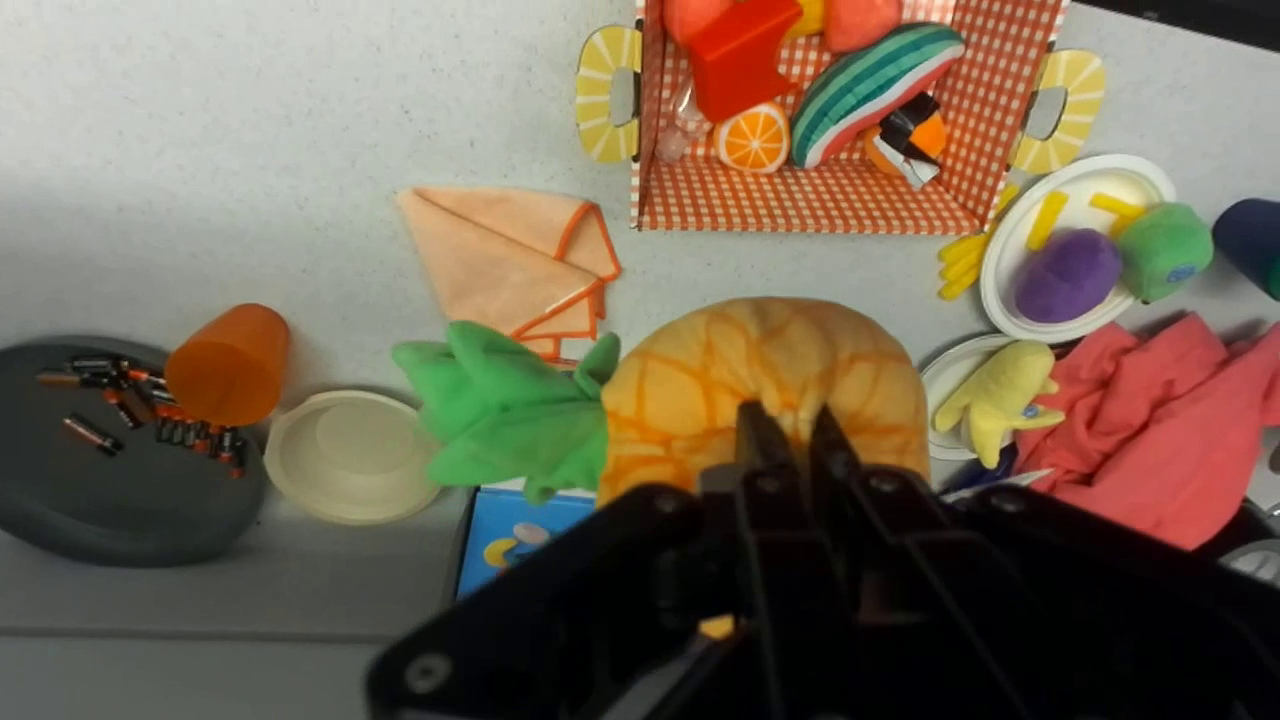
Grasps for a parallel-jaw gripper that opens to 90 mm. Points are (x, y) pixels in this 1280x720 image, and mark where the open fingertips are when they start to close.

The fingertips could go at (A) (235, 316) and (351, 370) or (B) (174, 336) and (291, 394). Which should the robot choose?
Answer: B

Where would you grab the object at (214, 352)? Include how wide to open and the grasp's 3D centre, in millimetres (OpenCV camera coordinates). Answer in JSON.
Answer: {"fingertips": [[173, 337], [293, 392]], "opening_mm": 90, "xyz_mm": [-311, 4, 560]}

